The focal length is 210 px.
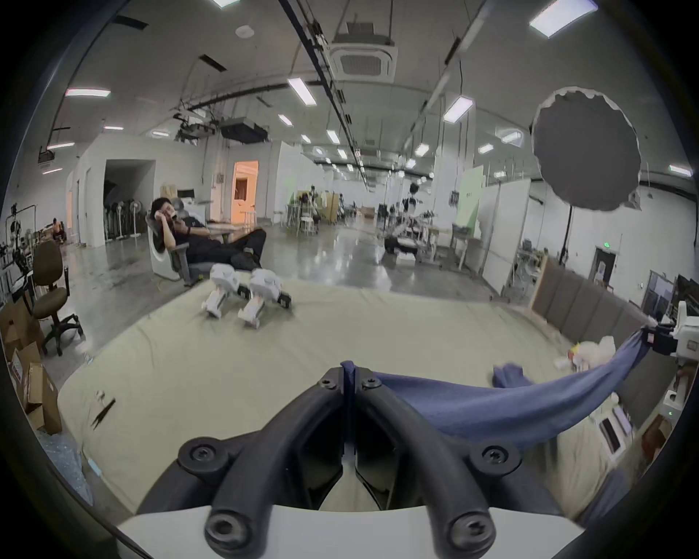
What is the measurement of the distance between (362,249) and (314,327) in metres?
3.81

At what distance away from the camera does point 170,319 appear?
57.4 centimetres

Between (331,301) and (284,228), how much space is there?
567.9 centimetres

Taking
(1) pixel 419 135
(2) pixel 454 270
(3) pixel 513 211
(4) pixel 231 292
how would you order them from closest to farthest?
(4) pixel 231 292, (3) pixel 513 211, (2) pixel 454 270, (1) pixel 419 135

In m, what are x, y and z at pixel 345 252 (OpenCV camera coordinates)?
(-0.093, -0.559, 4.071)

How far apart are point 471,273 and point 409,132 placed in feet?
18.97

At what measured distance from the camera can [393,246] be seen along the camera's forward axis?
4.00 meters

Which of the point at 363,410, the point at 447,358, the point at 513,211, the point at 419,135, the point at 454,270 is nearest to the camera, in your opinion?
the point at 363,410

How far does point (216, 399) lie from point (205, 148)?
7.96 m

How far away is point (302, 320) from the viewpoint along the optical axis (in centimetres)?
74.7

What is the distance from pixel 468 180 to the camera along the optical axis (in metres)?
3.53

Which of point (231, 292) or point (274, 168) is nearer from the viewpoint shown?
point (231, 292)

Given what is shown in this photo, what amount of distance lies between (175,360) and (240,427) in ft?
0.99

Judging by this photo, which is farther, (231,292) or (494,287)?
(494,287)

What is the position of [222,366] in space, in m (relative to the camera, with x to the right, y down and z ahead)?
(-0.341, 0.232, 0.456)

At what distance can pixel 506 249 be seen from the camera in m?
2.43

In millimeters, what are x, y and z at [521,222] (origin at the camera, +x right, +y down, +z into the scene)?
(2276, -772, 2059)

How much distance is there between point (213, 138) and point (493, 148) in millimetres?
9422

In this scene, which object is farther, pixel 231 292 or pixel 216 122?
pixel 216 122

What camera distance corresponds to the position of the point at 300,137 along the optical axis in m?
6.20

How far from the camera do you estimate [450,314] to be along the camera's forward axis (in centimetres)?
90.8

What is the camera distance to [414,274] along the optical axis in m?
3.16

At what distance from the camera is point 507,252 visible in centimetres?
240.4
